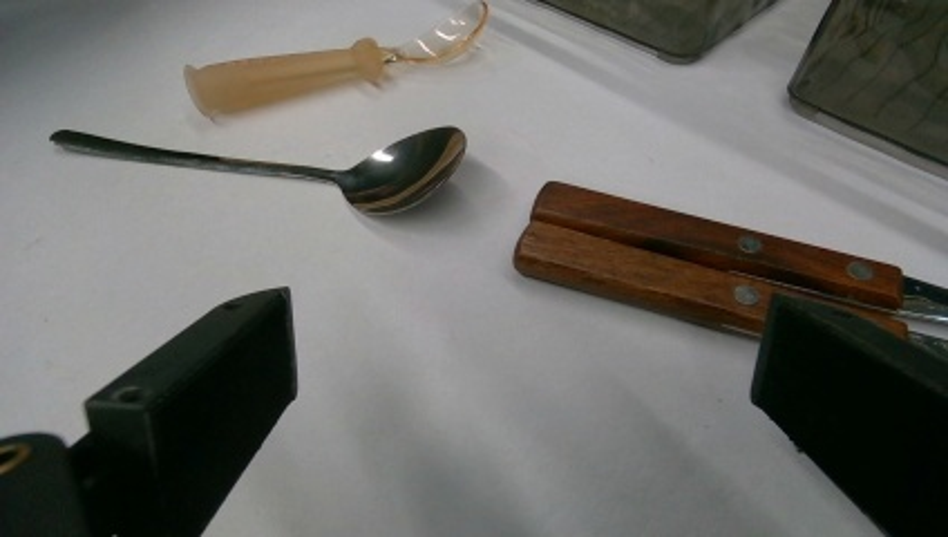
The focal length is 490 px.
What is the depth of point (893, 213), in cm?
14.5
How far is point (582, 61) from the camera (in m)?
0.203
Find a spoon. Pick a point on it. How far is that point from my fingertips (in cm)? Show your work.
Where the fingertips would meet: at (511, 297), depth ≈ 11.2 cm
Spoon: at (231, 86), depth ≈ 19.7 cm
Ahead = object depth − fingertip depth = 19.7 − 11.2 = 8.5 cm
Right of the fingertips ≈ -10.7 cm
Down from the fingertips ≈ -8.1 cm
Distance = √(ahead² + right² + down²) = √(8.5² + (-10.7)² + (-8.1)²) = 15.9 cm
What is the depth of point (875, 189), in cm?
15.1
